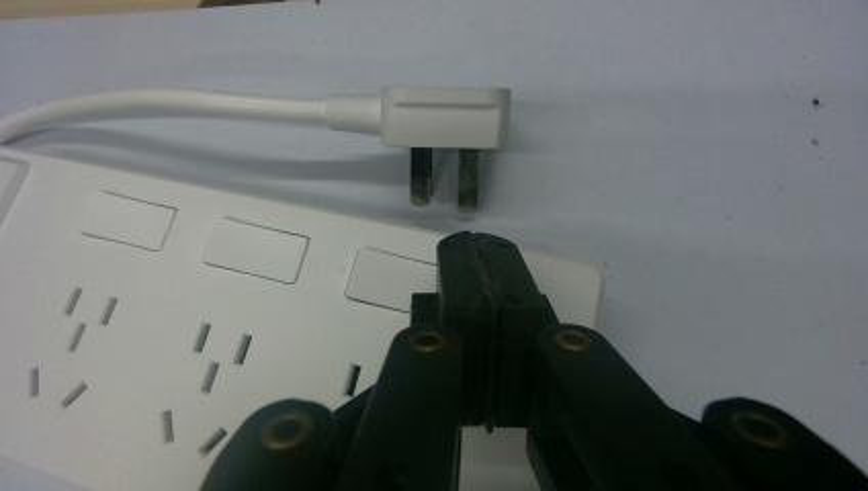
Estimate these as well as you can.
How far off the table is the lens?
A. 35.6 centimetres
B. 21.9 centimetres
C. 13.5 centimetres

C. 13.5 centimetres

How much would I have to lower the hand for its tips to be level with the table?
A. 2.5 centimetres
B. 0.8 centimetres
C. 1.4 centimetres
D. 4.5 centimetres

A. 2.5 centimetres

